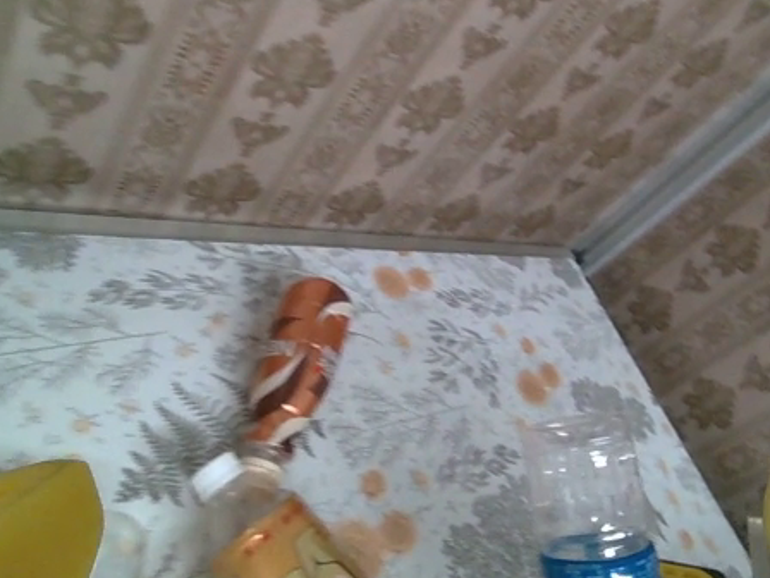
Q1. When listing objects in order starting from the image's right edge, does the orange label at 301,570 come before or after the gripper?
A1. after

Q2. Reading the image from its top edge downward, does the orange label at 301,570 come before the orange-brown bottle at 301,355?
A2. no

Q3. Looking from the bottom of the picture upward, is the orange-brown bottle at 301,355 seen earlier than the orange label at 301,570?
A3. no

